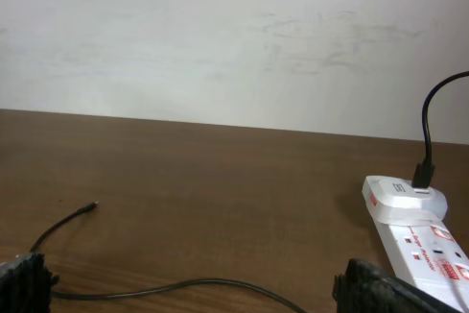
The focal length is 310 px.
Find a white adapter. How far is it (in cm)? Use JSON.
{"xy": [431, 262], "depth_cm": 28.2}
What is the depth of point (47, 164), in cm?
49.6
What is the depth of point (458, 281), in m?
0.264
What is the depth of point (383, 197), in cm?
32.6
